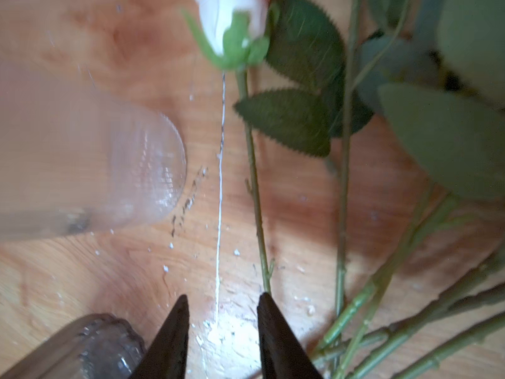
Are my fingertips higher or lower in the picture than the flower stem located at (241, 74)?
lower
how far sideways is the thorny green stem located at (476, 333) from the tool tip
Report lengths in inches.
right: 4.5
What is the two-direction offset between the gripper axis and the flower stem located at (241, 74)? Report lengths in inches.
right: 0.5 and up: 3.3
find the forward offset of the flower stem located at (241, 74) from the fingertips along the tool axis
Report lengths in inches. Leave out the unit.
3.3
